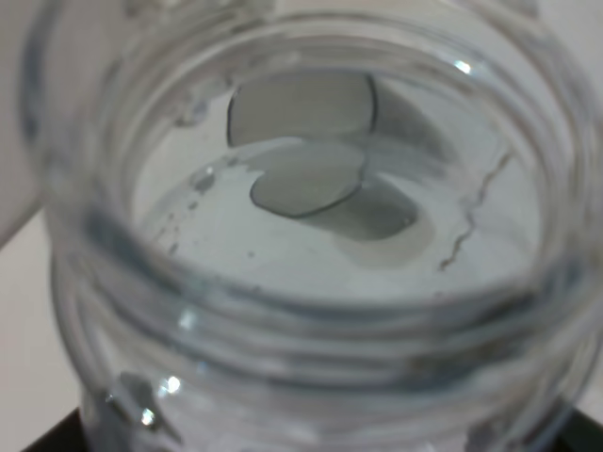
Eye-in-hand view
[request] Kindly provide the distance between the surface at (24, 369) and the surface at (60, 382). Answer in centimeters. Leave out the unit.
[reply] 3.1
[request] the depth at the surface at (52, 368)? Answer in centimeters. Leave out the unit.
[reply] 33.6
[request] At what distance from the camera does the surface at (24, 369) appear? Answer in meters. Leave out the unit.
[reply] 0.345
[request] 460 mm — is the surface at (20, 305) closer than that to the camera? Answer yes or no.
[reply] Yes.
